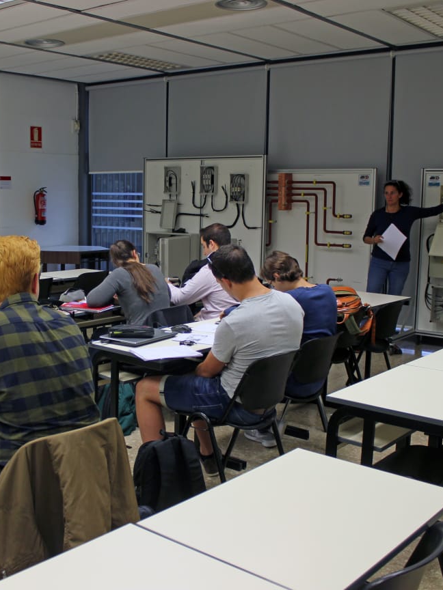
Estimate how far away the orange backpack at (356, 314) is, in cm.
474.6
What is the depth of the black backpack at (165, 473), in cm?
216.8
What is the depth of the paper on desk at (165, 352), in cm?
351.4
